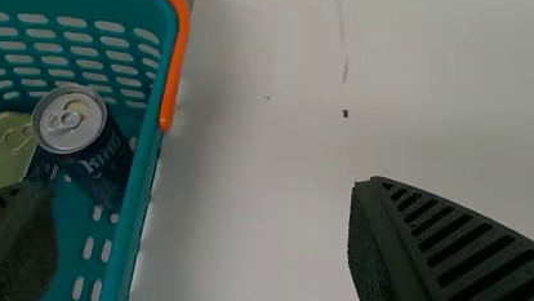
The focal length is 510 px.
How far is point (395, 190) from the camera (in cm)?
11.0
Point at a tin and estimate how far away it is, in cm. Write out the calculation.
Location: (76, 131)
Edge pixels: (65, 169), (114, 120)
Apparent size = √((114 - 65)² + (169 - 120)²) = 69 px
Actual size ≈ 5.1 cm
Distance = focal length · actual size / apparent size = 510 · 5.1 / 69 = 37.7 cm
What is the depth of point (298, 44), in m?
0.39
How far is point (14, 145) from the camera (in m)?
0.46
